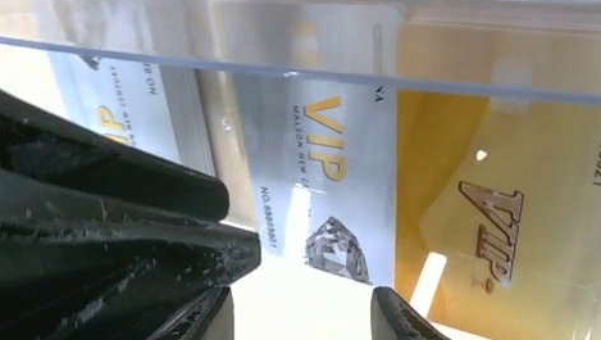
Depth comparison between point x=473, y=231 and point x=272, y=279: which is farther?
Answer: Point x=272, y=279.
Depth of point x=596, y=221 from the viewer?
Answer: 0.122 m.
depth of point x=501, y=135
Answer: 0.124 m.
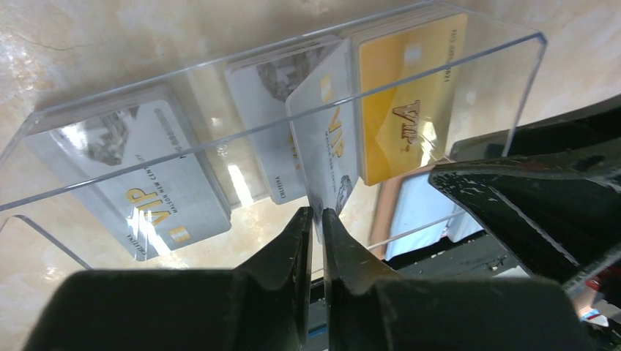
Depth comparison between point x=115, y=112 and point x=411, y=189: which is farther?
Answer: Point x=411, y=189.
Depth of point x=247, y=166 from the viewer?
Answer: 0.181 m.
depth of point x=405, y=98
Answer: 0.157 m.
